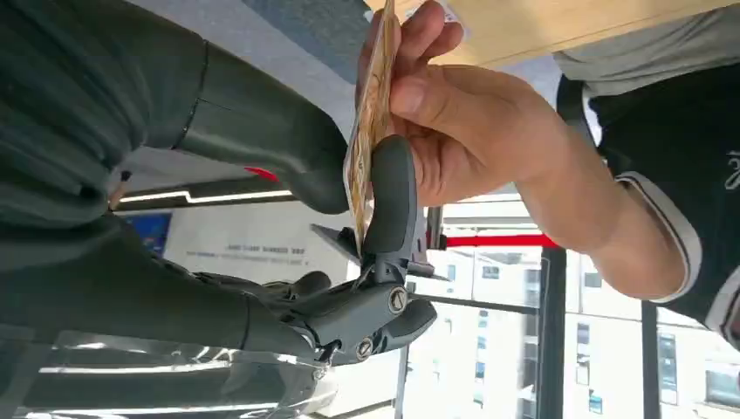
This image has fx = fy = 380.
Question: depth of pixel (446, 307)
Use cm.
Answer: 400.3

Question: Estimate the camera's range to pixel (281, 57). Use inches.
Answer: 77.1

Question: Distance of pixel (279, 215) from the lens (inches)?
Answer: 157.3

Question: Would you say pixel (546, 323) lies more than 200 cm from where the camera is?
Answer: yes

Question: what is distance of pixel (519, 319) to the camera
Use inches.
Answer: 142.5

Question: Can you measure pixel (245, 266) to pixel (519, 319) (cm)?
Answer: 283.2

